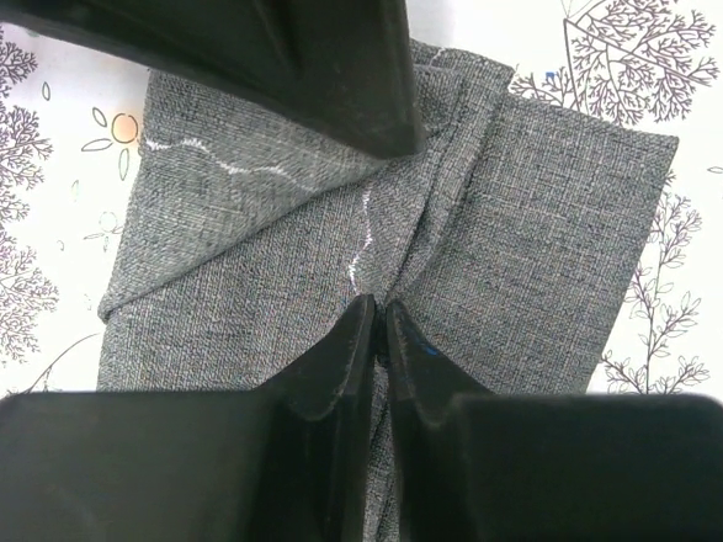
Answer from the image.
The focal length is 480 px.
Q1. In a straight line, how far is the cloth @ column 508, row 233 from the fingertips?
A1. 0.05 m.

